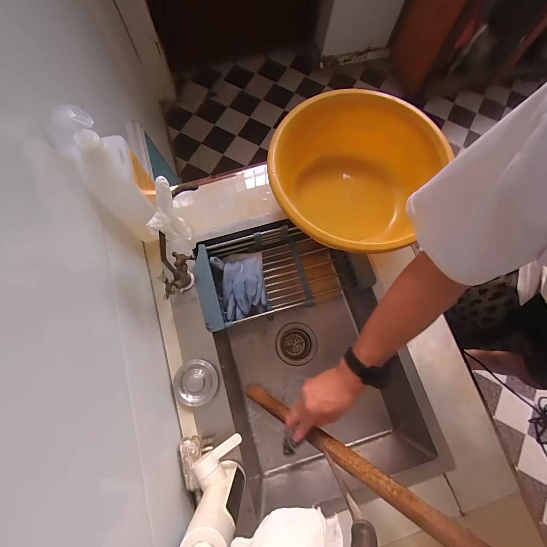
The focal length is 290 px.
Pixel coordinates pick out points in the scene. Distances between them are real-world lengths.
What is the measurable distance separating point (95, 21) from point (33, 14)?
22.9cm

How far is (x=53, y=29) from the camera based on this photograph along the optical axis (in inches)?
45.25

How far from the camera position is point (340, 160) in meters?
0.68

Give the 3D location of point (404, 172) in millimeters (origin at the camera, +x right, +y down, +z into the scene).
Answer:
(303, -234, 660)

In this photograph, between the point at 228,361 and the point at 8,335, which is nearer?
the point at 8,335

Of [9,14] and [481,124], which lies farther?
[481,124]

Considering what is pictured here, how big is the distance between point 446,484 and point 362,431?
209 millimetres

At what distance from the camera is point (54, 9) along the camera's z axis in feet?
3.56

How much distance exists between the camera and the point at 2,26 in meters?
1.13

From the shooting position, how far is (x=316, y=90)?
1617mm

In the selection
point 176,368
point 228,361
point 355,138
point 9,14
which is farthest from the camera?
point 9,14

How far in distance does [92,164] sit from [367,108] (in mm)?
539

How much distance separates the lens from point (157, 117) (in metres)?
1.56

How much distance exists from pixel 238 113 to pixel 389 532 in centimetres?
172.3

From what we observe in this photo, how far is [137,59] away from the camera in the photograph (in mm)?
1286

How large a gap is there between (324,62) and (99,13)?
3.323ft

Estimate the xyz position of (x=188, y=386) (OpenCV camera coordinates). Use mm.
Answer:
(-163, 217, 548)

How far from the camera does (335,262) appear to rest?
0.71 meters

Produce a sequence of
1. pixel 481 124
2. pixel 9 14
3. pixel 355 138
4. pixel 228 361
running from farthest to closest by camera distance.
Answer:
pixel 481 124, pixel 9 14, pixel 228 361, pixel 355 138

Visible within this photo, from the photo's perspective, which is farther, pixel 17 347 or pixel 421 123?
pixel 421 123

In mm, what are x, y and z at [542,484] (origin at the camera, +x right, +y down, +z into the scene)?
(1041, 818, 1106)

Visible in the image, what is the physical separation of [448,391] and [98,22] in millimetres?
1694

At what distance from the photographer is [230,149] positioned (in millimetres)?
1467
